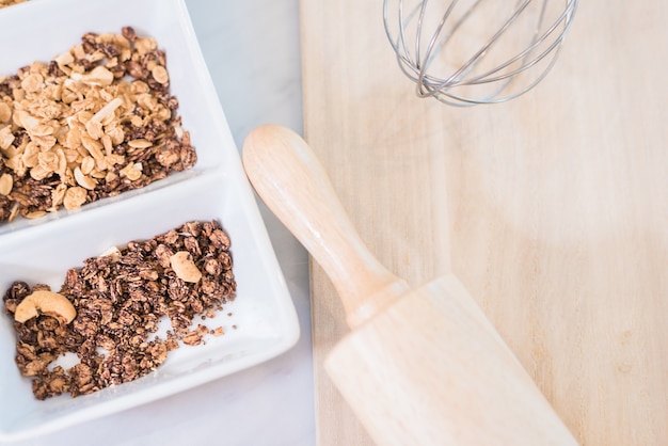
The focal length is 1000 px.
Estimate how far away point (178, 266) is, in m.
0.44
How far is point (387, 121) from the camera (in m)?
0.48
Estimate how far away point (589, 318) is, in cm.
46.5
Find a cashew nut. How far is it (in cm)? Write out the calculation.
Pixel: (45, 306)
Opposite edges: (16, 306), (74, 306)
Apparent size = 74 - 16 = 58 px
Physical size ≈ 2.5 cm
Depth = focal length × physical size / apparent size = 1000 × 2.5 / 58 = 43.1 cm
